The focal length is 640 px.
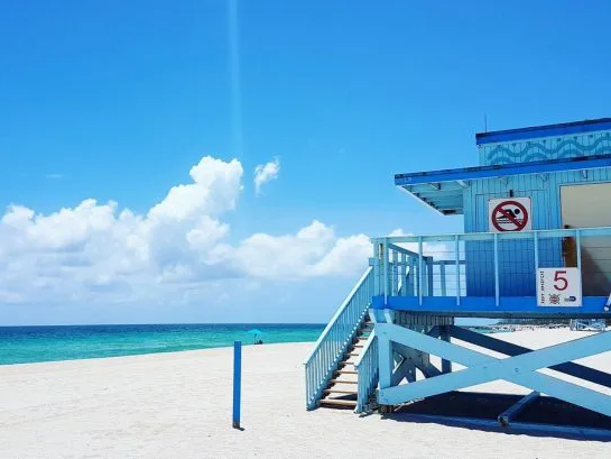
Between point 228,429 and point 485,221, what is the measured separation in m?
6.25

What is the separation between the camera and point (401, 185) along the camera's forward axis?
13.4 metres

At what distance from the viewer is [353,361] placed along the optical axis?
1408cm

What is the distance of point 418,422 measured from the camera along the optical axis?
1154cm

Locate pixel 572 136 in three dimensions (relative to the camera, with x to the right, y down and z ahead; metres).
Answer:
(5.24, -1.83, 12.94)

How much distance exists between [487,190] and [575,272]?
261 centimetres

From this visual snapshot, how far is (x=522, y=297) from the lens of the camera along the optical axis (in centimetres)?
1126

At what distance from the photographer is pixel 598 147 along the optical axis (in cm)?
1273

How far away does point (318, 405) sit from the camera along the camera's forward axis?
1296cm

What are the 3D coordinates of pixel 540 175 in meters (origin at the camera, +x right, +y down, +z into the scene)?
(4.43, -1.02, 12.38)

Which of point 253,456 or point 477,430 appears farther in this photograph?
point 477,430

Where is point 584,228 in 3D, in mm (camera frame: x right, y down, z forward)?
(4806, -19, 11346)

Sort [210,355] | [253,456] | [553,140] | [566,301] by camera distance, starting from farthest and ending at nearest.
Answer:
[210,355], [553,140], [566,301], [253,456]

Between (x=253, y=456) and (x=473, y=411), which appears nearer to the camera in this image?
(x=253, y=456)

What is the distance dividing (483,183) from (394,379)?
427 cm

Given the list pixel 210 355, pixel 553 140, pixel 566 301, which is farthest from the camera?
pixel 210 355

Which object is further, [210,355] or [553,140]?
[210,355]

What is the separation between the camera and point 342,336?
13.7 meters

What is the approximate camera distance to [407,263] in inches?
550

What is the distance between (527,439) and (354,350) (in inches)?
180

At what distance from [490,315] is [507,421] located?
2104mm

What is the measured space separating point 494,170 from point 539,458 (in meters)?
5.54

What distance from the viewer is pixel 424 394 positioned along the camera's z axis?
12.2 meters
